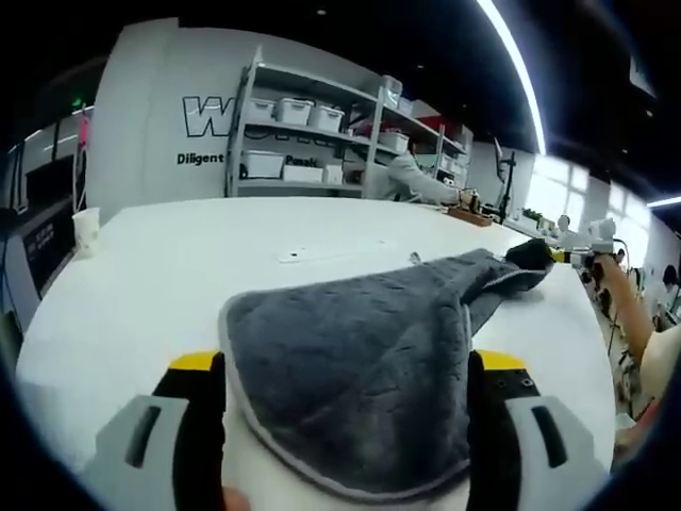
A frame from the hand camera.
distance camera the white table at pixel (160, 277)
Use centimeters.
Around 23.8 cm.
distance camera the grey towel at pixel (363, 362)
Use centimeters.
Around 17.3 cm.
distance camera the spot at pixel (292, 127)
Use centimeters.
Around 176.9 cm.
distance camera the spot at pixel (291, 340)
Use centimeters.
Around 18.6 cm.
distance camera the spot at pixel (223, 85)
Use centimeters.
Around 162.5 cm.
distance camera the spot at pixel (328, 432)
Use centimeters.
Around 10.9 cm.
